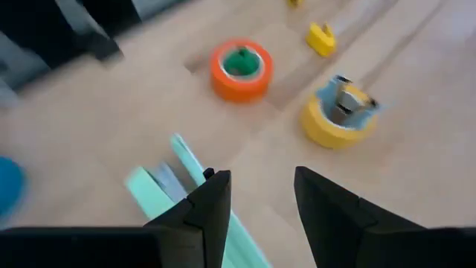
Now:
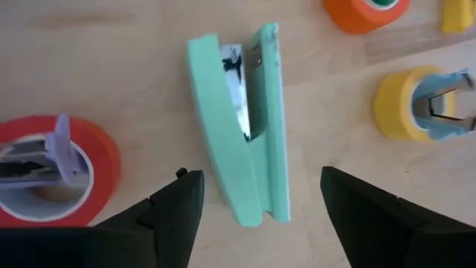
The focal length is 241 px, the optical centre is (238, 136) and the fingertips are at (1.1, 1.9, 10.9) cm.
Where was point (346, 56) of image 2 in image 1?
[260, 116]
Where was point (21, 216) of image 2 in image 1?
out of view
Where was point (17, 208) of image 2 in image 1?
out of view
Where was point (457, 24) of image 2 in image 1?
[325, 46]
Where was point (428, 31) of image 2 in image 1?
[313, 61]
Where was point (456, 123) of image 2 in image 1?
[363, 108]
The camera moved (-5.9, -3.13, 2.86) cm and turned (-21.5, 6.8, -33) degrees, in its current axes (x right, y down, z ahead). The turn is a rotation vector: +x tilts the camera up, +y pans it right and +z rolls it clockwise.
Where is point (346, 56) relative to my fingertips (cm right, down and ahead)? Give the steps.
Same point in image 1: (260, 116)
Lens distortion: small
Corrected for the turn = (260, 116) rotated by (21.5, -6.8, 33) degrees = (269, 32)
Disparity in x = 269 - 346 = -77 px
Pixels from centre = 269 - 238 = 31 px
Depth = (focal length × move right - pixels from centre × move ahead) / disparity = (241 × (-5.9) - 31 × 2.86) / (-77) = (-1421.9 - 88.66) / (-77) = -1510.56 / (-77) = 19.6 cm
Right of the camera = (x - centre x) × depth / focal length = (346 - 238) × 19.6 / 241 = 8.8 cm
Down from the camera = (y - centre y) × depth / focal length = (56 - 136) × 19.6 / 241 = -6.5 cm
From the fingertips = (right, down, depth) - fingertips = (8.8, -6.5, 19.6) - (1.1, 1.9, 10.9) = (7.7, -8.4, 8.7) cm
Between the fingers? no
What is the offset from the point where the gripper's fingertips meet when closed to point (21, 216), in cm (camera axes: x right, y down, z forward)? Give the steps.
Same point in image 1: out of view, so can't triangulate
Depth ≈ 10.2 cm
Right of the camera = (x - centre x) × depth / focal length = (21 - 238) × 10.2 / 241 = -9.2 cm
Down from the camera = (y - centre y) × depth / focal length = (216 - 136) × 10.2 / 241 = 3.4 cm
From the fingertips = (right, down, depth) - fingertips = (-9.2, 3.4, 10.2) - (1.1, 1.9, 10.9) = (-10.3, 1.5, -0.7) cm
Between the fingers? no
